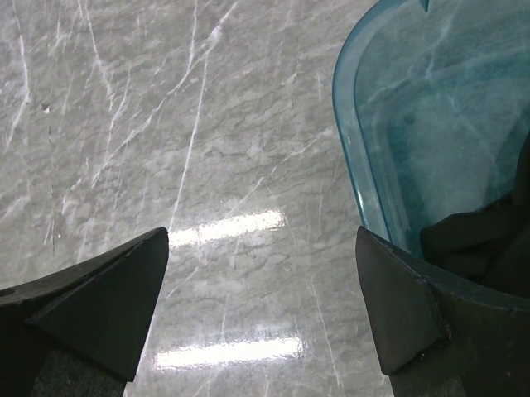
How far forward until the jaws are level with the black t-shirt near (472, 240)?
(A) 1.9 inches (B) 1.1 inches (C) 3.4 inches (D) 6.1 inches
(B)
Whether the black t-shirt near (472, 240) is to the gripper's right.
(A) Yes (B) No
(A)
